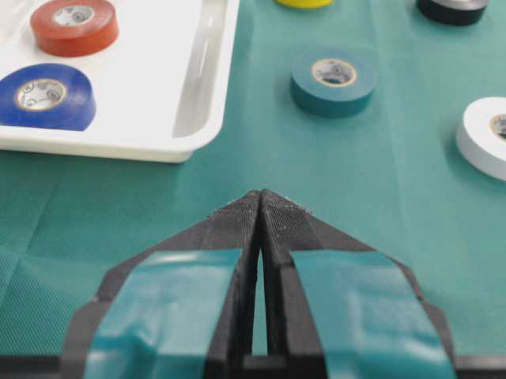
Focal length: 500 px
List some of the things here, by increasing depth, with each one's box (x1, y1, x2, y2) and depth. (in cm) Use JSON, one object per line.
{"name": "blue tape roll", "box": [0, 64, 96, 131], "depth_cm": 34.3}
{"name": "white tape roll", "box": [456, 97, 506, 181], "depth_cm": 34.3}
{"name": "white plastic tray", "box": [0, 0, 240, 163], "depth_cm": 37.5}
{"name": "blue tape roll", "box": [291, 48, 376, 118], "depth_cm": 38.1}
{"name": "red tape roll", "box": [31, 0, 119, 57], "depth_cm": 38.9}

